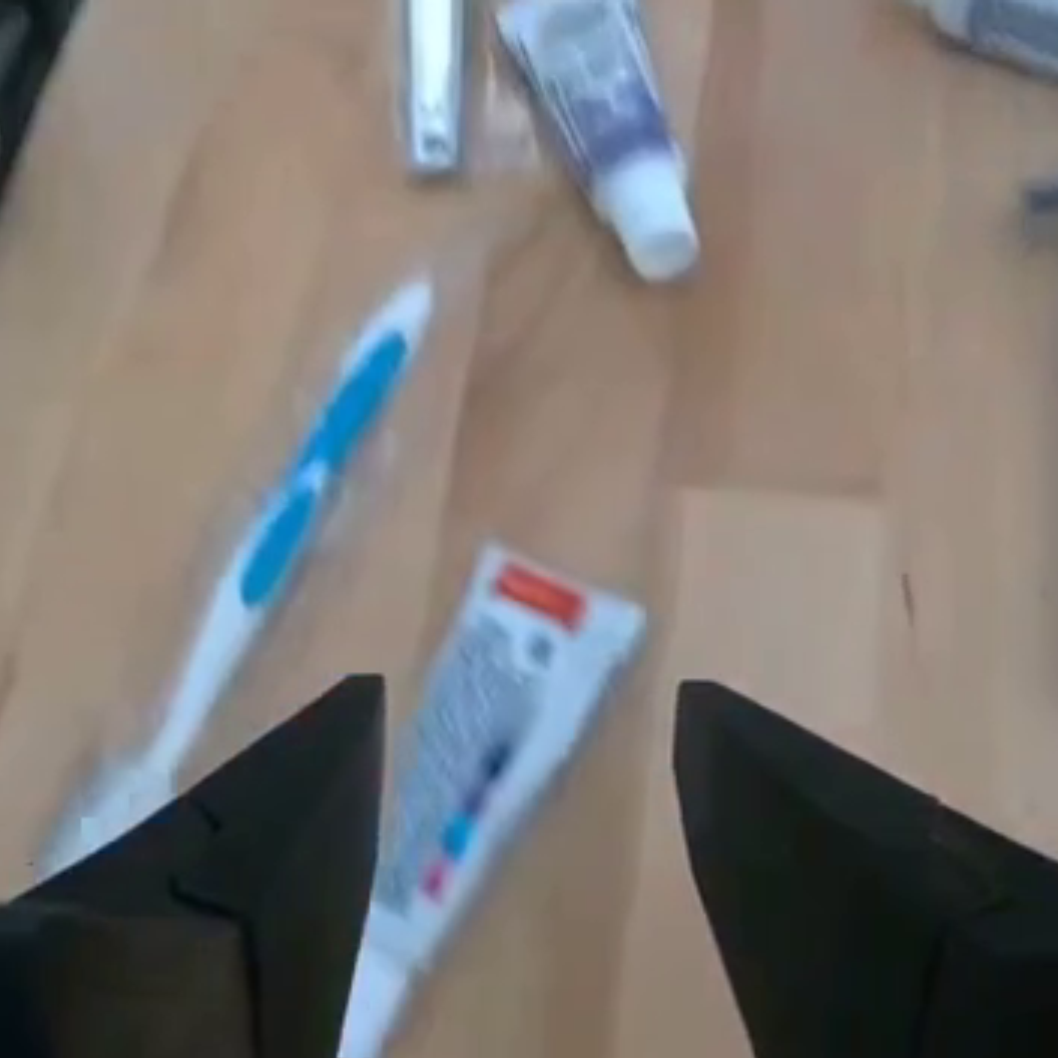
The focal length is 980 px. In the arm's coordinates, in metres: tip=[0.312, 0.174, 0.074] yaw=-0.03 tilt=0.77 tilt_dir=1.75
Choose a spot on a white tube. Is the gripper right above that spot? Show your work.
White tube: at (482, 737)
Going straight down, the gripper lands at: (601, 814)
Gap right in the picture ≈ -0.021 m
Gap up in the picture ≈ 0.013 m
Picture right, in the arm's axes = (cos(yaw), sin(yaw)) = (cos(-0.03), sin(-0.03)) = (1.000, -0.030)
Picture up, in the arm's axes = (-sin(yaw), cos(yaw)) = (0.030, 1.000)
Move = gap right * picture right + gap up * picture up = -0.021 * (1.000, -0.030) + 0.013 * (0.030, 1.000) = (-0.021, 0.014) m
Target = tip + move = (0.312, 0.174) + (-0.021, 0.014) = (0.291, 0.188) m
Length of the move = sqrt((-0.021)^2 + 0.014^2) = 0.025 m
Lined up (within 0.02 m)? 0.025 >= 0.02, so no
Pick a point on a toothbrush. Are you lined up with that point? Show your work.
Toothbrush: at (272, 572)
Going straight down, the gripper lands at: (601, 814)
Gap right in the picture ≈ -0.068 m
Gap up in the picture ≈ 0.050 m
Picture right, in the arm's axes = (cos(yaw), sin(yaw)) = (cos(-0.03), sin(-0.03)) = (1.000, -0.030)
Picture up, in the arm's axes = (-sin(yaw), cos(yaw)) = (0.030, 1.000)
Move = gap right * picture right + gap up * picture up = -0.068 * (1.000, -0.030) + 0.050 * (0.030, 1.000) = (-0.067, 0.052) m
Target = tip + move = (0.312, 0.174) + (-0.067, 0.052) = (0.245, 0.226) m
Length of the move = sqrt((-0.067)^2 + 0.052^2) = 0.085 m
Lined up (within 0.02 m)? 0.085 >= 0.02, so no
